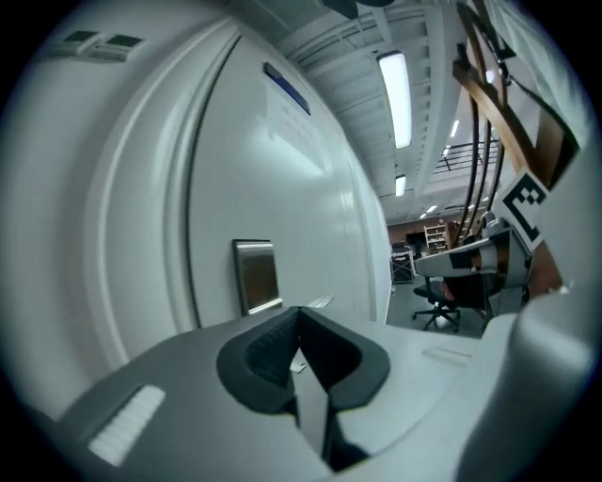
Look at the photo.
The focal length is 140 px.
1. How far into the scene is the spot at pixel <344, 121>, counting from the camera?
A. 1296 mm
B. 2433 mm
A
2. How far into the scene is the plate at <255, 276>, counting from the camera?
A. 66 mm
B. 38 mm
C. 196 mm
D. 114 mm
C
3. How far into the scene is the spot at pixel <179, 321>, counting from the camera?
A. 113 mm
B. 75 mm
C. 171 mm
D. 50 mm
A
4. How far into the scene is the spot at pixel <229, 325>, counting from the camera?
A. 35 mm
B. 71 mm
B
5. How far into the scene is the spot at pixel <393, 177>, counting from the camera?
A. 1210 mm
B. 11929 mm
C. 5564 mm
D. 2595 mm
D
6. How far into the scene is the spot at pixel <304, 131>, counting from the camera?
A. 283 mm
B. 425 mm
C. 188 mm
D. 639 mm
B
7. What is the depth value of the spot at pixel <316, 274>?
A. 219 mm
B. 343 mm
B
